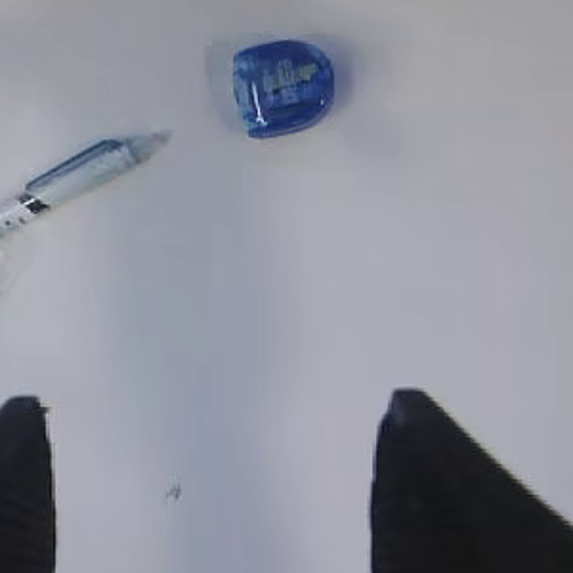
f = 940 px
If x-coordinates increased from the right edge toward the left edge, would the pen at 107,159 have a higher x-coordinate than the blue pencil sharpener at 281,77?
yes
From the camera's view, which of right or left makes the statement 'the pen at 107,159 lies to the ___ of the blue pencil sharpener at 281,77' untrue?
right
